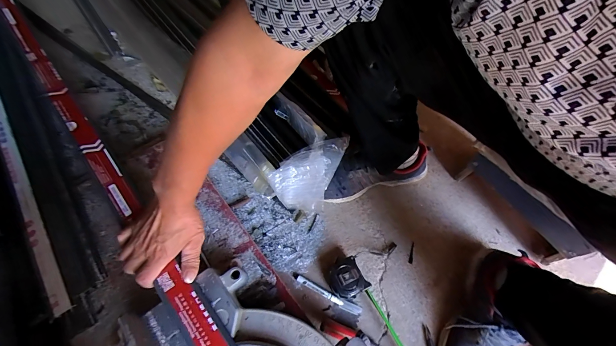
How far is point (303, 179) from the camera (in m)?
0.572
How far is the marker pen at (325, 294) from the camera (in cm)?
55.9
